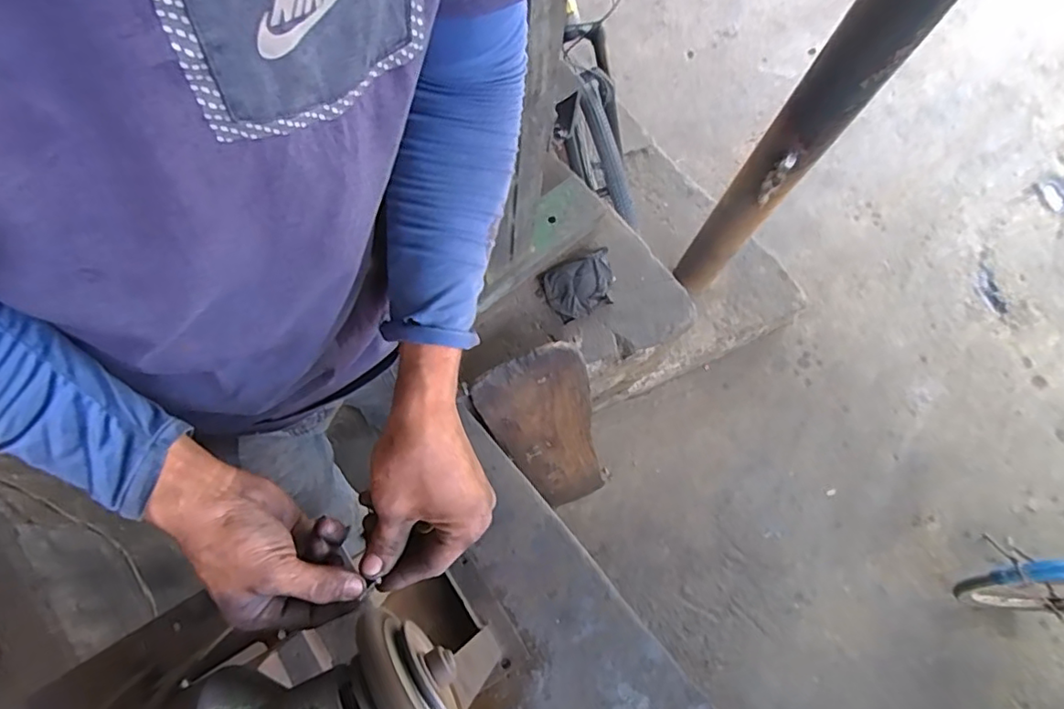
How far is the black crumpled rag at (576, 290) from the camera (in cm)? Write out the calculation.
Edges: (544, 298), (613, 275)
Physical size ≈ 17.8 cm
Apparent size = √((613 - 544)² + (298 - 275)²) = 73 px
Focal length ≈ 570 px
Distance = focal length × physical size / apparent size = 570 × 17.8 / 73 = 139.0 cm
